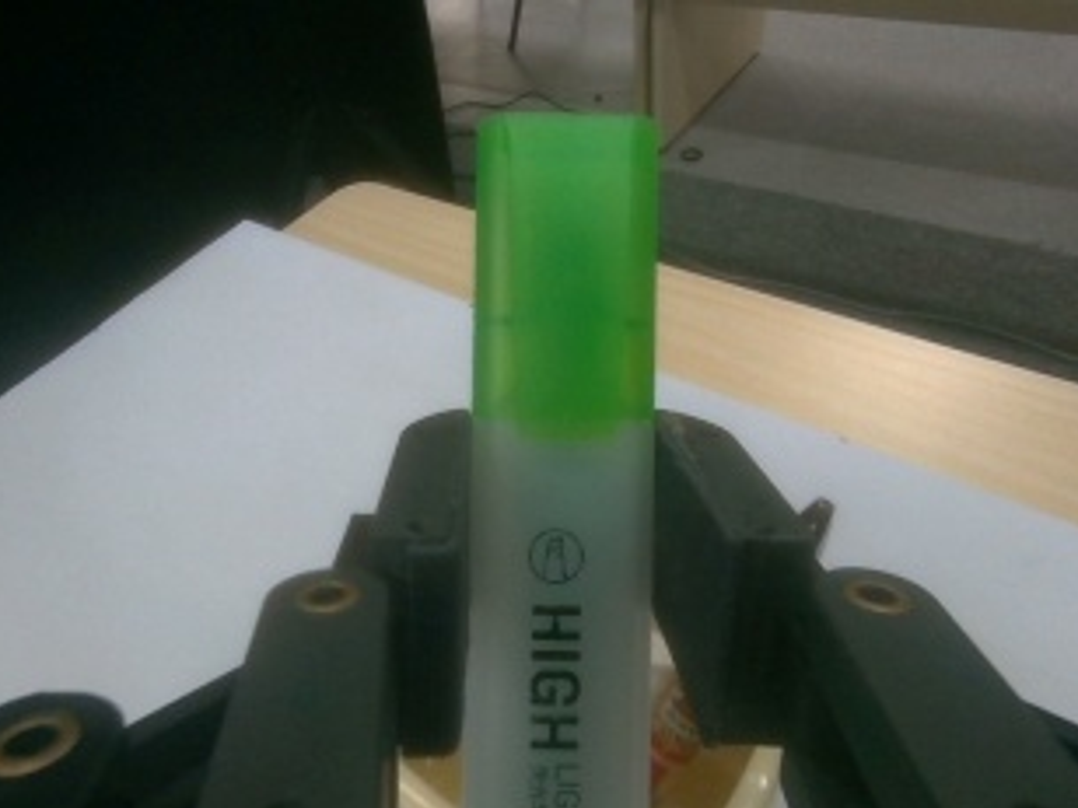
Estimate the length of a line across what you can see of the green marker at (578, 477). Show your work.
Actual size: about 1.9 cm
Endpoints: (475, 476), (650, 479)
Size in pixels = sqrt((650 - 475)^2 + (479 - 476)^2) = 175 px
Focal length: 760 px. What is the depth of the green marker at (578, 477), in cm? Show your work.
Distance from the camera = focal length * actual size / size in pixels = 760 * 1.9 / 175 = 8.3 cm
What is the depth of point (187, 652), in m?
0.300
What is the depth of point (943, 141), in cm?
164.9
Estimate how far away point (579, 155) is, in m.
0.078
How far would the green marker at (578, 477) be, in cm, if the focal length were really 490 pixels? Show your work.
Distance from the camera = focal length * actual size / size in pixels = 490 * 1.9 / 175 = 5.3 cm
